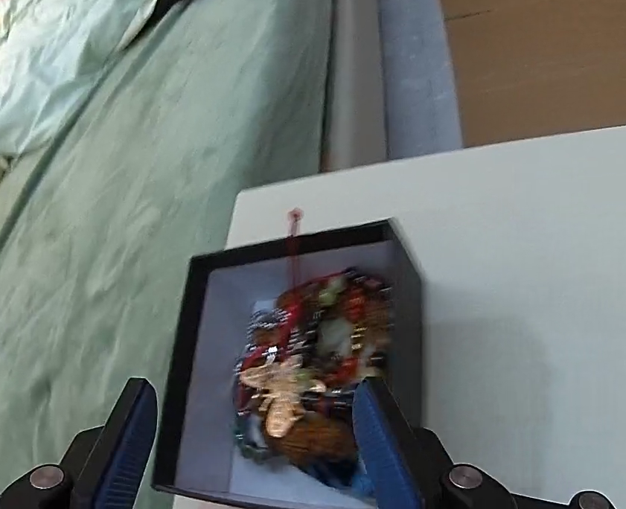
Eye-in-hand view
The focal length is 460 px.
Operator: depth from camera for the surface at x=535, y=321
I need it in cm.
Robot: 19.1 cm, roughly.
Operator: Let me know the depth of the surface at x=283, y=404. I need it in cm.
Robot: Depth: 18.7 cm.
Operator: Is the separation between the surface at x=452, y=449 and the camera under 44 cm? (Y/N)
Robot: Y
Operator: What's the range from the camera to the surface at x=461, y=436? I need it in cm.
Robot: The depth is 18.3 cm.
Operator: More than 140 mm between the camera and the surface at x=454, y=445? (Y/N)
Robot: Y
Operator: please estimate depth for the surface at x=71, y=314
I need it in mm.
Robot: About 351 mm.
